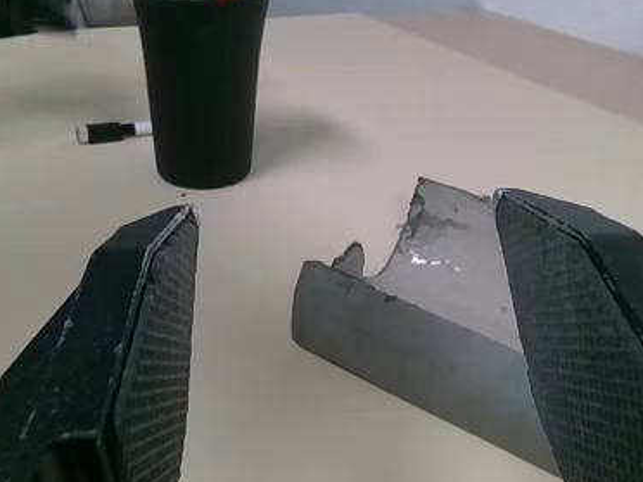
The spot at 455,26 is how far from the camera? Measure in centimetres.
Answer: 81.8 centimetres
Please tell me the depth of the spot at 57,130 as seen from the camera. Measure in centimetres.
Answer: 46.2 centimetres
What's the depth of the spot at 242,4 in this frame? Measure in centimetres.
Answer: 35.4 centimetres
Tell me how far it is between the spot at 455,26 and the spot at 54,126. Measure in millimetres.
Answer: 528 millimetres
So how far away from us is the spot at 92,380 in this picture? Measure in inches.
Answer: 2.5 inches
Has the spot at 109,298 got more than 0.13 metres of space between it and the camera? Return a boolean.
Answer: false
